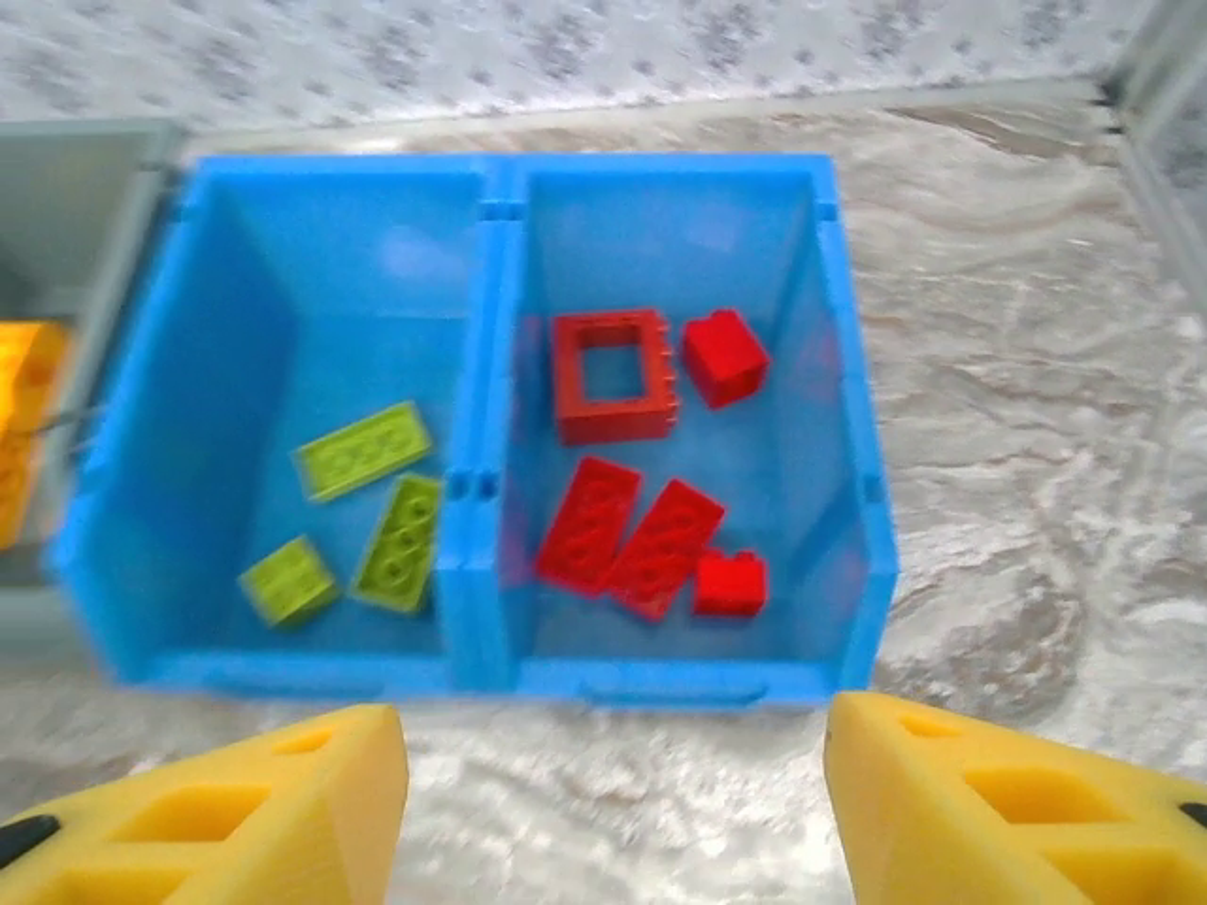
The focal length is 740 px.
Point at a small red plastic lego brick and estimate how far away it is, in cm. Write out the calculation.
Location: (730, 585)
Endpoints: (695, 582), (767, 585)
Apparent size = √((767 - 695)² + (585 - 582)²) = 72 px
Physical size ≈ 3.2 cm
Depth = focal length · physical size / apparent size = 740 · 3.2 / 72 = 32.9 cm
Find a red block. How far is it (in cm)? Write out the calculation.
Location: (727, 359)
Endpoints: (705, 319), (744, 397)
Apparent size = √((744 - 705)² + (397 - 319)²) = 87 px
Physical size ≈ 4.7 cm
Depth = focal length · physical size / apparent size = 740 · 4.7 / 87 = 40.0 cm
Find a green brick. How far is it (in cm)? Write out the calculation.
Location: (387, 442)
Endpoints: (304, 478), (423, 425)
Apparent size = √((423 - 304)² + (478 - 425)²) = 130 px
Physical size ≈ 6.6 cm
Depth = focal length · physical size / apparent size = 740 · 6.6 / 130 = 37.6 cm
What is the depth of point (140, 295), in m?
0.32
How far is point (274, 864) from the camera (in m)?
0.06
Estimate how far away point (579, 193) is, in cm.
35.0
